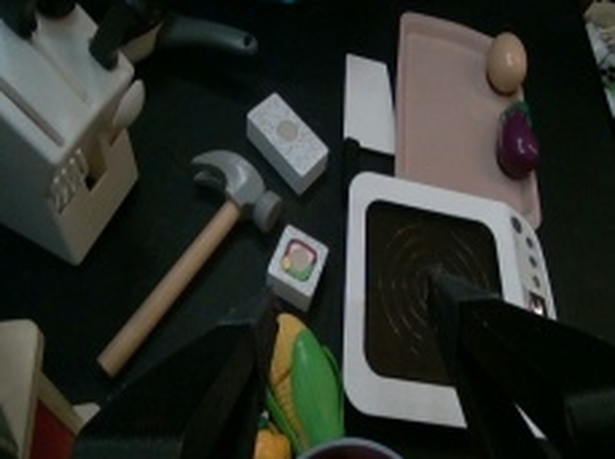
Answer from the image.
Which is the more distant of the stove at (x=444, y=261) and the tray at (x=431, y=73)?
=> the tray
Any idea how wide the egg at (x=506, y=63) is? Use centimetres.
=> 4.2 cm
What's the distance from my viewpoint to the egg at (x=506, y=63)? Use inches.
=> 18.0 in
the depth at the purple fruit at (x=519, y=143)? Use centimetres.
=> 40.9 cm
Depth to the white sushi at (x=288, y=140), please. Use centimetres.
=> 36.4 cm
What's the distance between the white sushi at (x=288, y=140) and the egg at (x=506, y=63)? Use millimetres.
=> 256 mm
